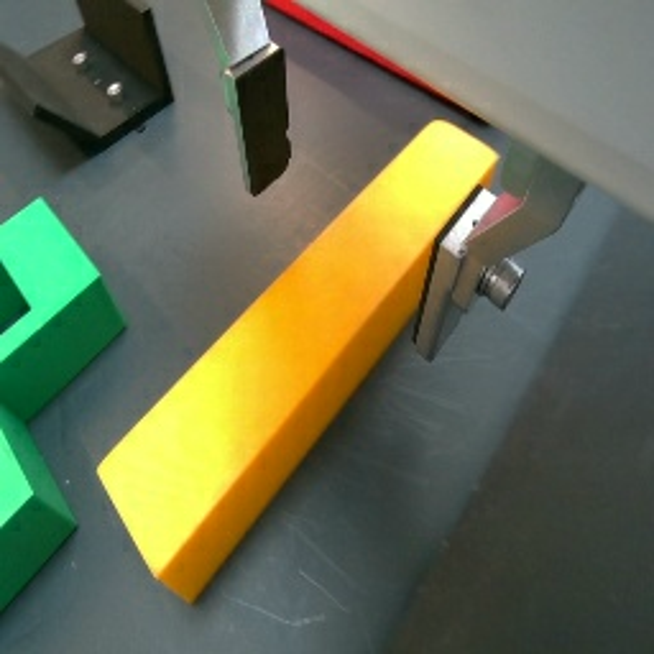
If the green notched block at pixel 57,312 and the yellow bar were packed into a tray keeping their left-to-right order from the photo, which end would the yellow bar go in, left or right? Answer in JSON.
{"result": "right"}
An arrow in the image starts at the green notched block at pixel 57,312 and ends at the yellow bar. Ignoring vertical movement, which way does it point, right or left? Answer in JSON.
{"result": "right"}
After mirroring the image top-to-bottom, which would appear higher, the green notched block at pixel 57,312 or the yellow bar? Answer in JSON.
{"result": "the yellow bar"}
